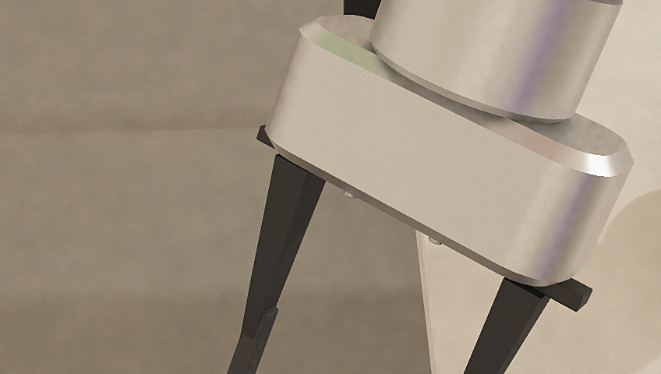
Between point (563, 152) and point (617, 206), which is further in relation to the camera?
point (617, 206)

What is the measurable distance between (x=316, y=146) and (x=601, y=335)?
1.496 feet

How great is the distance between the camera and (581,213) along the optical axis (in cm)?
35.3

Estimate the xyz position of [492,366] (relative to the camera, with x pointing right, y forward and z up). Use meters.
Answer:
(0.055, 0.390, -0.061)

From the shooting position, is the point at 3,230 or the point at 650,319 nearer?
the point at 650,319

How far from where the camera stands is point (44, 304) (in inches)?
65.44

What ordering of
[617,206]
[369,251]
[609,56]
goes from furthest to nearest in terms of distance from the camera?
[369,251], [609,56], [617,206]

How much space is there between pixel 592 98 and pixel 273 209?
556mm

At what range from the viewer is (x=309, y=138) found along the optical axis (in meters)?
0.39

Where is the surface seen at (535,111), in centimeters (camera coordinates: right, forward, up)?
(6.4, 35.5, 2.3)

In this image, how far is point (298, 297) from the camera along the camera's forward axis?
65.84 inches

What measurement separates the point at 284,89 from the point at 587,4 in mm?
107

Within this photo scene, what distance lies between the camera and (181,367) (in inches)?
62.95

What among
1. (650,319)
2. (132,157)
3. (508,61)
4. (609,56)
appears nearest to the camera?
(508,61)

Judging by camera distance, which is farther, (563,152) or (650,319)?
(650,319)

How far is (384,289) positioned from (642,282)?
88.7 cm

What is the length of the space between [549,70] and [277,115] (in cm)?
9.7

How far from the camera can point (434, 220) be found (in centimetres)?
36.8

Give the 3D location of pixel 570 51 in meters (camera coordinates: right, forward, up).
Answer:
(0.073, 0.349, 0.041)

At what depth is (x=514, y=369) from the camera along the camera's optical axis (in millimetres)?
766

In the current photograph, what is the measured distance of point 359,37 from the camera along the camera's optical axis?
0.39 meters

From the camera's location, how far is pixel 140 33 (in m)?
2.01

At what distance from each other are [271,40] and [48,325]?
2.151 ft
